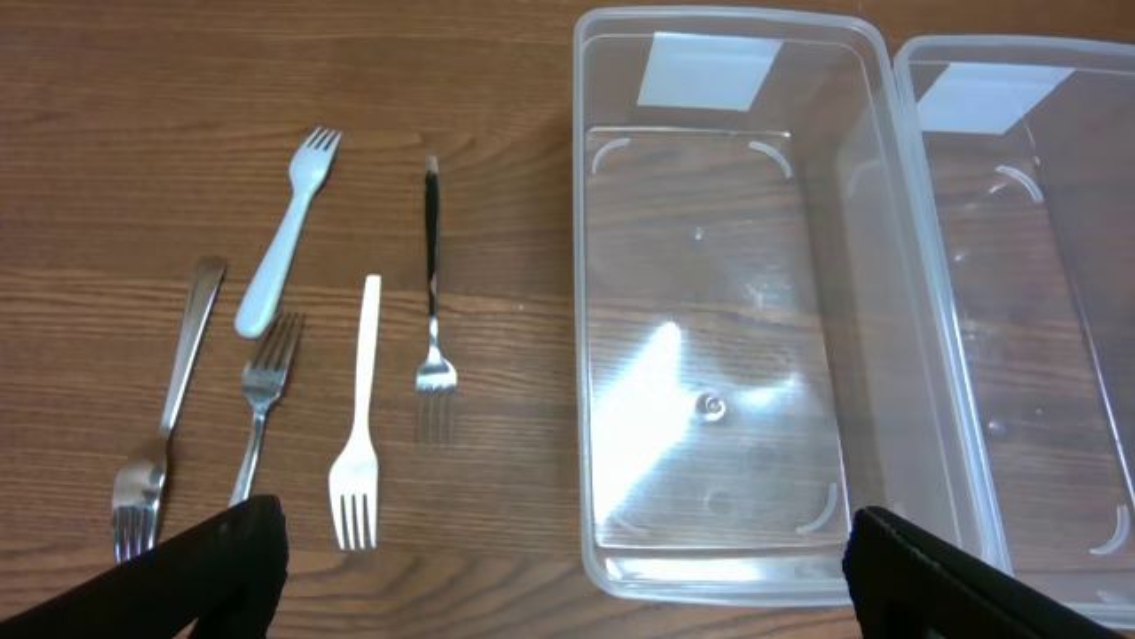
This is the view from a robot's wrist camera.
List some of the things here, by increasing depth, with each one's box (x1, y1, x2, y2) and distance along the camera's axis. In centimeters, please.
silver metal fork: [112, 257, 227, 563]; 32.2 cm
white plastic fork: [328, 275, 381, 550]; 33.1 cm
silver metal fork: [229, 312, 305, 506]; 34.6 cm
silver metal fork: [415, 156, 458, 446]; 35.7 cm
clear plastic bin: [575, 7, 1002, 605]; 37.2 cm
white plastic fork: [234, 128, 342, 339]; 39.2 cm
clear plastic bin: [896, 36, 1135, 627]; 42.1 cm

